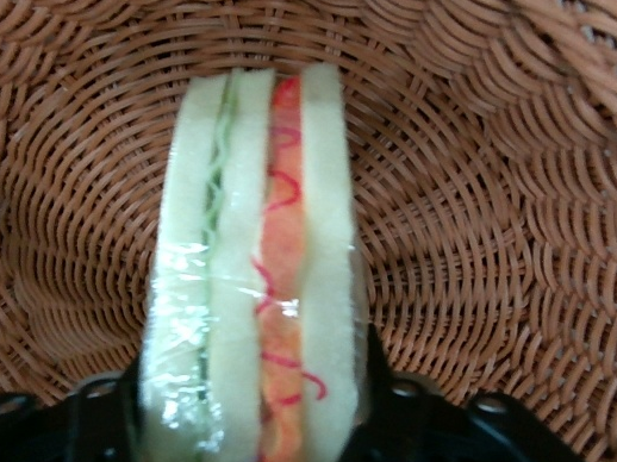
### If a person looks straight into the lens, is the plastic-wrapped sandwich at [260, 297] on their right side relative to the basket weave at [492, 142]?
yes

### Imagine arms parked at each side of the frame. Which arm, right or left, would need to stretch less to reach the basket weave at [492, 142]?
right

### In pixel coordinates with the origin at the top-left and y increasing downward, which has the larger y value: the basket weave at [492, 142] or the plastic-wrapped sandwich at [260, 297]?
the plastic-wrapped sandwich

